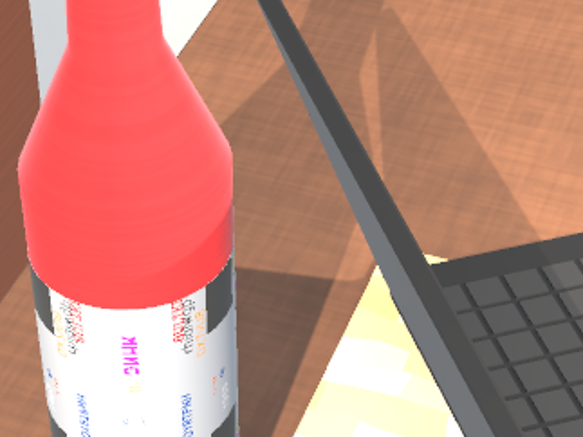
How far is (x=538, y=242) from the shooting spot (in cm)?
85.3

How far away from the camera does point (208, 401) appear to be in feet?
2.183

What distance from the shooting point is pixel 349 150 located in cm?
62.8

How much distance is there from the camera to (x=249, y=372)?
2.641 feet

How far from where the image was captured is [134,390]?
2.114 ft
